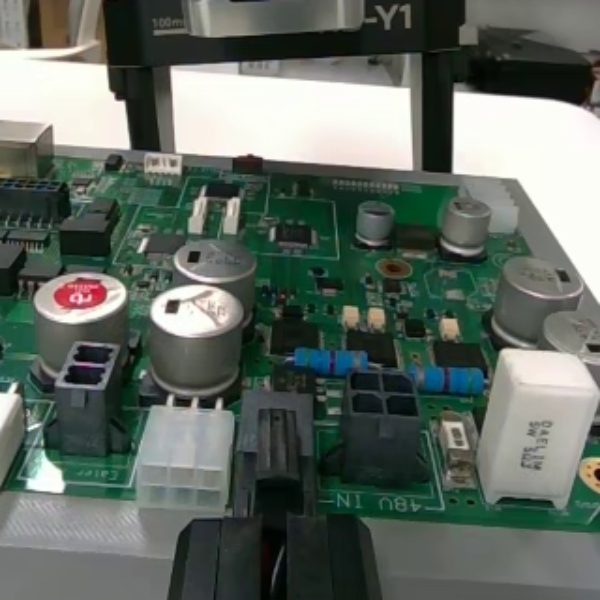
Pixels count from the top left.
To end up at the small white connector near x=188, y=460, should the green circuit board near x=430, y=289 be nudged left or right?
left
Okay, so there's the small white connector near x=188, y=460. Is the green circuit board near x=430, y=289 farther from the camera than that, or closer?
farther
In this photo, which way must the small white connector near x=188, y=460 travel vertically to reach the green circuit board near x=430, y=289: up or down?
up
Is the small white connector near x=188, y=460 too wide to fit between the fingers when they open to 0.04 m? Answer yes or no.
no
